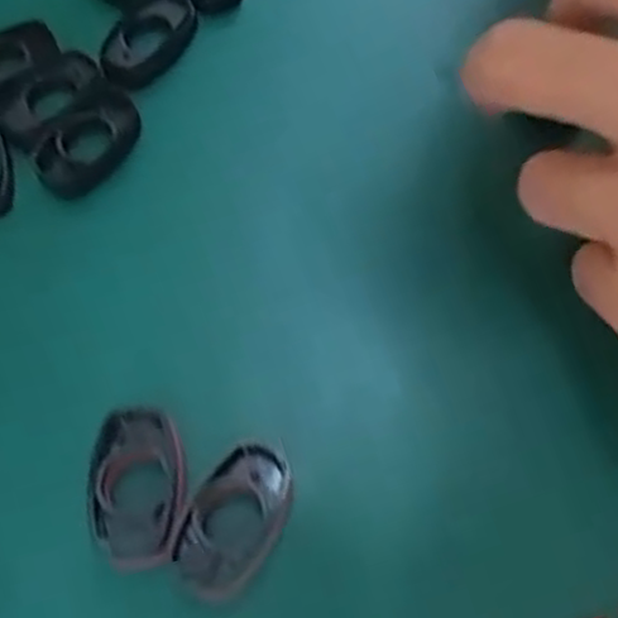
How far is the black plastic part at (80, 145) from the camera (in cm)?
21.8
